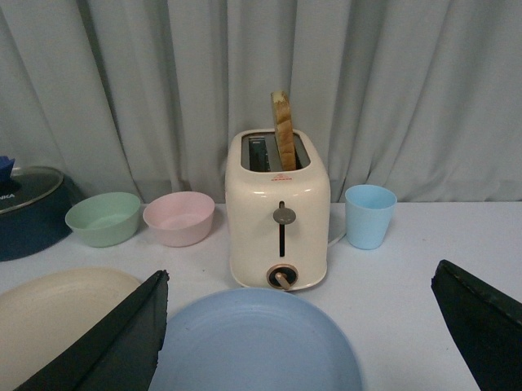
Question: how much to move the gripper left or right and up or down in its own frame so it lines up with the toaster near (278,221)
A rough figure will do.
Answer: right 1 cm and down 12 cm

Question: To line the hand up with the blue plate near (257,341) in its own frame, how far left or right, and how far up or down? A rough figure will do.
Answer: left 1 cm and down 25 cm

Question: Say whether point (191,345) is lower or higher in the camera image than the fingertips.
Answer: lower

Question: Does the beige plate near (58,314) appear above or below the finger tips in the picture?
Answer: below

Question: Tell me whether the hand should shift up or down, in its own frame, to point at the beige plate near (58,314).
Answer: down

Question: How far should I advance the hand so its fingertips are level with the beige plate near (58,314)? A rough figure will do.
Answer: about 20 cm

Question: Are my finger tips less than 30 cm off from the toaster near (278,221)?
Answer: yes

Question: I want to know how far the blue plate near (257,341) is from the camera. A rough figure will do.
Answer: about 36 cm

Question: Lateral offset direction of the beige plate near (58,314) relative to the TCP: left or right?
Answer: left

